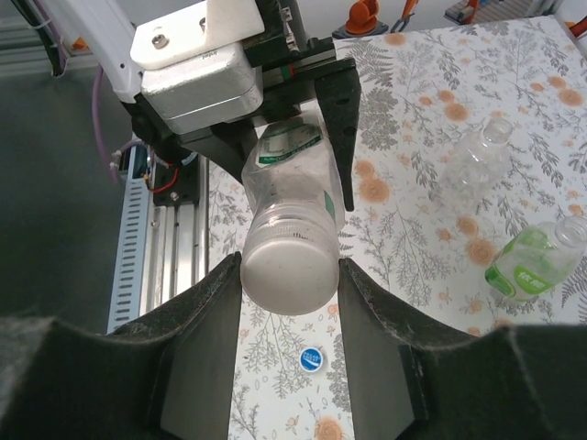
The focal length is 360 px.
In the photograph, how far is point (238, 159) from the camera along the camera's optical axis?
22.4 cm

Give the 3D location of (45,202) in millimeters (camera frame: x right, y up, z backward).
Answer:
(-403, 27, -576)

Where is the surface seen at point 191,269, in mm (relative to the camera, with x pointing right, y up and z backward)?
(-147, -71, -508)

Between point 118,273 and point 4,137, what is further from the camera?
point 4,137

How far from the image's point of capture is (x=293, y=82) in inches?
7.19

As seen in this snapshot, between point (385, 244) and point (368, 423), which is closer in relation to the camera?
point (368, 423)

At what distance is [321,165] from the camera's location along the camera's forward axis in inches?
7.58

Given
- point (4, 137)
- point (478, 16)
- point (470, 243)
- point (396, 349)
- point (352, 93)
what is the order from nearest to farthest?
point (396, 349) → point (352, 93) → point (470, 243) → point (4, 137) → point (478, 16)

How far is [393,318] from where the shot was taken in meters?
0.084

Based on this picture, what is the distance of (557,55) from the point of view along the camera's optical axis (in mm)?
676

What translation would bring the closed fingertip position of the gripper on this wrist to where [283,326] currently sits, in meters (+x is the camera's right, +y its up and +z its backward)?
(-0.013, -0.120, -0.313)

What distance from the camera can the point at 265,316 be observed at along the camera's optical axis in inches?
18.49

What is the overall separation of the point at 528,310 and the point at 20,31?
3.639ft

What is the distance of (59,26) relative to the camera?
2.300ft

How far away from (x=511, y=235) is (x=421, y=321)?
1.664ft

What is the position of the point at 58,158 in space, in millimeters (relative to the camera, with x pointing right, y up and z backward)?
(-410, 105, -618)

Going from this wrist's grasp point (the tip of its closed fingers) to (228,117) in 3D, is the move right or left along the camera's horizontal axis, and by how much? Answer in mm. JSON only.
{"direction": "left", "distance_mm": 25}

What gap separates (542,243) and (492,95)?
0.383m

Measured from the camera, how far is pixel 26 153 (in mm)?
627

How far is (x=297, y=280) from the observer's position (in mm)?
139

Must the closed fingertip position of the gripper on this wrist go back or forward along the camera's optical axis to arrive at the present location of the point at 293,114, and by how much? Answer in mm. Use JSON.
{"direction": "forward", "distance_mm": 87}

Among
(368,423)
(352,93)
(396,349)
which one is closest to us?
(396,349)

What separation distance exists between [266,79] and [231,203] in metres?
0.385

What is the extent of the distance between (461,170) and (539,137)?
0.816 ft

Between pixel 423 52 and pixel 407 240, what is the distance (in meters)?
0.412

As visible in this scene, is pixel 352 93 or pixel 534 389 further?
pixel 352 93

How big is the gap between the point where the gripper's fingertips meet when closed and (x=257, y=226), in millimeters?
21
